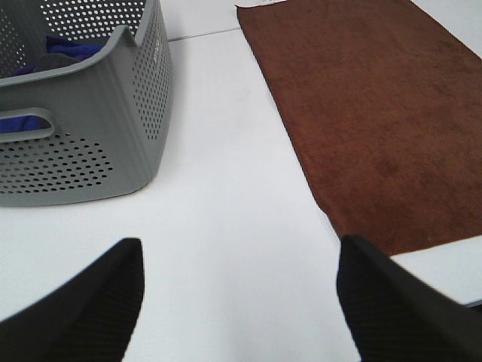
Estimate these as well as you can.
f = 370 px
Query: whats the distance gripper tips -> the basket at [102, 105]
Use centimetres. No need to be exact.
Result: 28 centimetres
